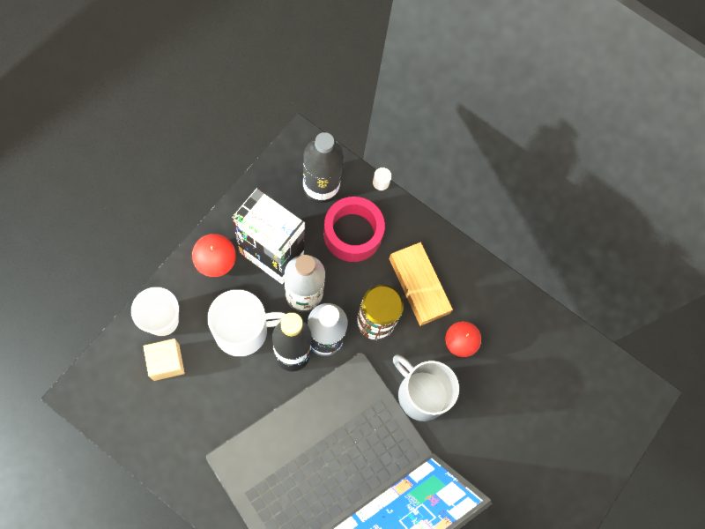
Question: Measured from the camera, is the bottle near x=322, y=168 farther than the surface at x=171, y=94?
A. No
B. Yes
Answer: A

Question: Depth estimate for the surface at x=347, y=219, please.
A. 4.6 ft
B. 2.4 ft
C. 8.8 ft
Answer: A

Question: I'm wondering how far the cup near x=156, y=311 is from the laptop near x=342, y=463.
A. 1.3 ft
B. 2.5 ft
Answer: A

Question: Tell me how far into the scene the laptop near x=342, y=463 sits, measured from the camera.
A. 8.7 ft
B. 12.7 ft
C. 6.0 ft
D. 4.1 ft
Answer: D

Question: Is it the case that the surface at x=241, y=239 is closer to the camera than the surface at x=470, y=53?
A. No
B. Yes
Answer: B

